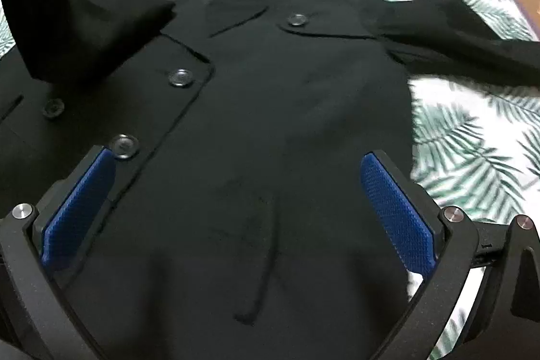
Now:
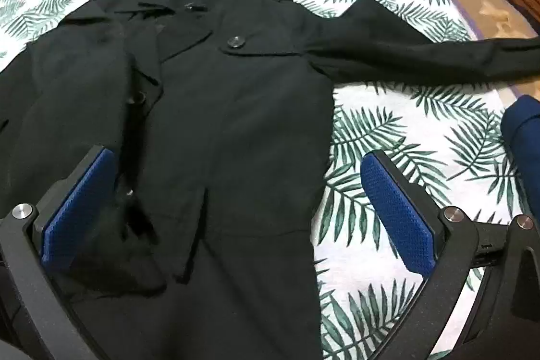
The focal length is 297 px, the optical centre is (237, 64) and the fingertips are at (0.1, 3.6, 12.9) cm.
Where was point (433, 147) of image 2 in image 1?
[509, 152]
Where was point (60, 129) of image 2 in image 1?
[85, 111]
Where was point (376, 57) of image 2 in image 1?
[453, 47]
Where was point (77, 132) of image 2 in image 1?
[104, 114]
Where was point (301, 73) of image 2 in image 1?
[377, 59]
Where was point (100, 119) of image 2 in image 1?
[134, 100]
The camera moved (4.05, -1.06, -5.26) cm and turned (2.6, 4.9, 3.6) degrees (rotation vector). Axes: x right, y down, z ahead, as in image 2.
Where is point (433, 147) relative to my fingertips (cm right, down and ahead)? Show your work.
Match in image 1: (509, 152)
Lens distortion: too large to triangulate
Estimated depth: about 25.1 cm
Right of the camera: about 20.5 cm
Down from the camera: about 8.6 cm
Offset = (right, down, depth) - fingertips = (20.5, 8.6, 25.1) - (0.1, 3.6, 12.9) = (20.4, 5.0, 12.2) cm
Would the fingertips close on that exact spot? no
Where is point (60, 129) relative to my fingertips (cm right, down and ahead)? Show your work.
Match in image 1: (85, 111)
Lens distortion: too large to triangulate
Estimated depth: about 24.2 cm
Right of the camera: about -16.9 cm
Down from the camera: about 6.2 cm
Offset = (right, down, depth) - fingertips = (-16.9, 6.2, 24.2) - (0.1, 3.6, 12.9) = (-17.0, 2.6, 11.3) cm
Would the fingertips close on that exact spot? no
